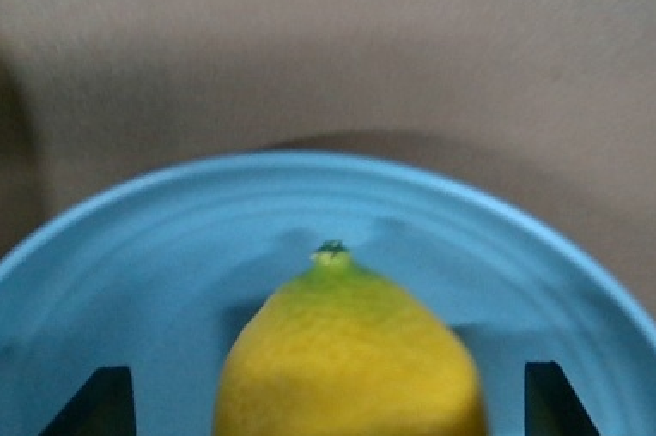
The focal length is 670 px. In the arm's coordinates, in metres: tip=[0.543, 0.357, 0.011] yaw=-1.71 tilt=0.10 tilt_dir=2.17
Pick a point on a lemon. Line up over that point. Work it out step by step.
Lemon: pixel (344, 414)
Spot straight below the gripper: (331, 373)
Gap right in the image ≈ 0.008 m
Gap up in the image ≈ 0.015 m, after correcting for the viewing angle (in raw pixels, the point is below the landing spot)
Image right, in the arm's axes = (cos(yaw), sin(yaw)) = (cos(-1.71), sin(-1.71)) = (-0.139, -0.990)
Image up, in the arm's axes = (-sin(yaw), cos(yaw)) = (0.990, -0.139)
Move = gap right * image right + gap up * image up = 0.008 * (-0.139, -0.990) + 0.015 * (0.990, -0.139) = (0.014, -0.010) m
New position = tip + move = (0.543, 0.357) + (0.014, -0.010) = (0.557, 0.347) m
Distance to move = sqrt(0.014^2 + (-0.010)^2) = 0.017 m
Lined up before the move (within 0.02 m)? 0.017 < 0.02, so yes
